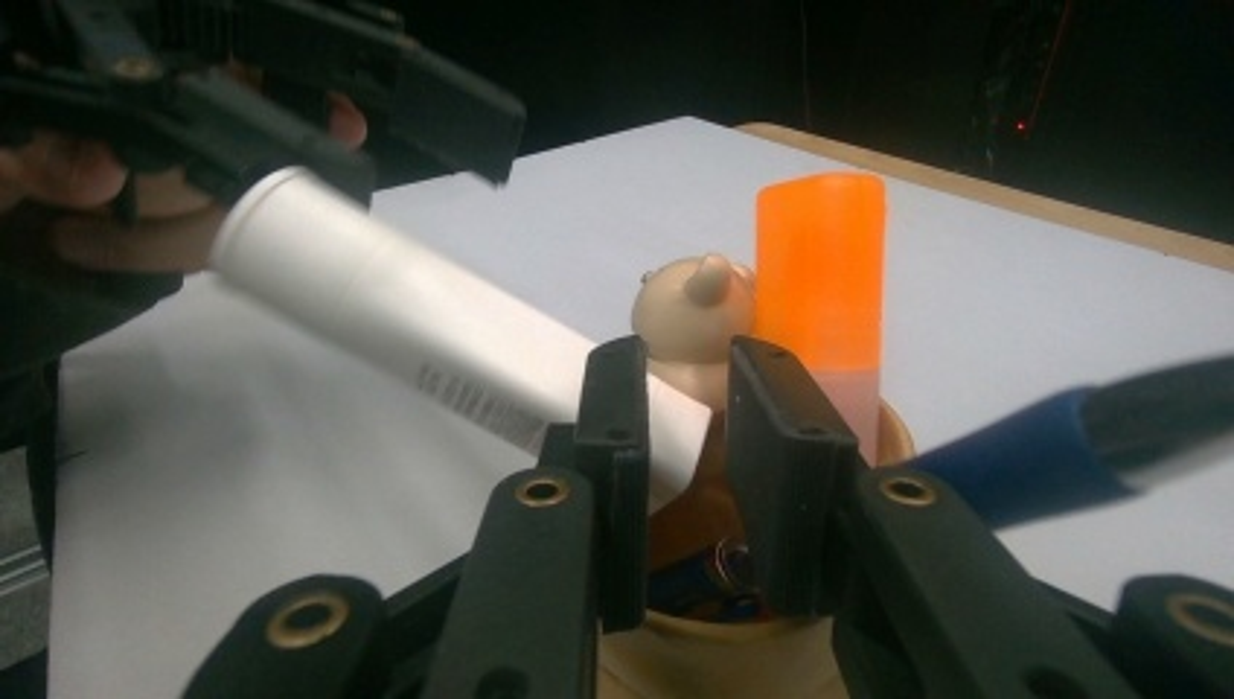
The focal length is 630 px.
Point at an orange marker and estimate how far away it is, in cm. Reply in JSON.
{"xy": [816, 292], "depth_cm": 10.6}
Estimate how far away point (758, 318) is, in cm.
12.3
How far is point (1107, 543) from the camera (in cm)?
19.4
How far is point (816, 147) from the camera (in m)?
0.578
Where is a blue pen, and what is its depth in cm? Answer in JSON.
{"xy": [1081, 423], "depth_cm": 7.6}
